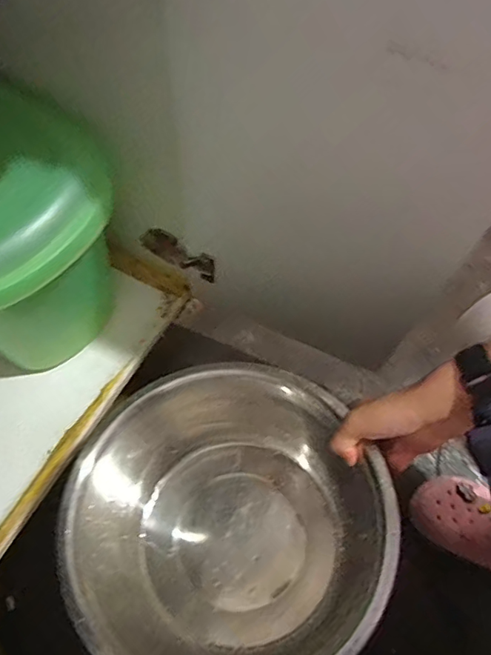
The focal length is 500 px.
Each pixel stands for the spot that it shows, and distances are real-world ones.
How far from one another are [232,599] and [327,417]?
0.21 meters

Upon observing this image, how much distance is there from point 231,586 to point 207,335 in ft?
1.49

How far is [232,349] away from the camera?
0.84 metres

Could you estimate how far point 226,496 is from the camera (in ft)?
1.82

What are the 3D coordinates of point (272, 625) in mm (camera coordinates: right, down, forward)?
(28, 308, 506)

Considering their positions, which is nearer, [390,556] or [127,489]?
[390,556]

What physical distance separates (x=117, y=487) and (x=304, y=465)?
8.05 inches

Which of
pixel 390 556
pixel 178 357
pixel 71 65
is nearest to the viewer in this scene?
pixel 390 556

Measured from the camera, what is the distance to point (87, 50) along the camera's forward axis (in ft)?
1.64

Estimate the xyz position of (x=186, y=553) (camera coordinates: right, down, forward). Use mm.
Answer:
(-64, 245, 528)

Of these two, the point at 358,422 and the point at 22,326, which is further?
the point at 22,326

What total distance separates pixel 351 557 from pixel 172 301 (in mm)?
422

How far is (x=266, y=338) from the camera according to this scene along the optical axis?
84.6 cm

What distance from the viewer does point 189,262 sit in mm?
672

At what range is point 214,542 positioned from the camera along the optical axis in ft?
1.76

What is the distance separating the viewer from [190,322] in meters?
0.87

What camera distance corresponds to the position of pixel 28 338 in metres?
0.61

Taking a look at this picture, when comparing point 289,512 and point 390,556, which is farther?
point 289,512

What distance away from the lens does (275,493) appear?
556 millimetres

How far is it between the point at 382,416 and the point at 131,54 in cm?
41.6

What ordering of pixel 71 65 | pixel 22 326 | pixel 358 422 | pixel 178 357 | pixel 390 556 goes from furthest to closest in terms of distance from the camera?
pixel 178 357
pixel 22 326
pixel 71 65
pixel 358 422
pixel 390 556

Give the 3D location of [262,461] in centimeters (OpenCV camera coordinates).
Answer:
(1.9, 15.2, 56.1)

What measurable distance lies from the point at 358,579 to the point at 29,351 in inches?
18.21
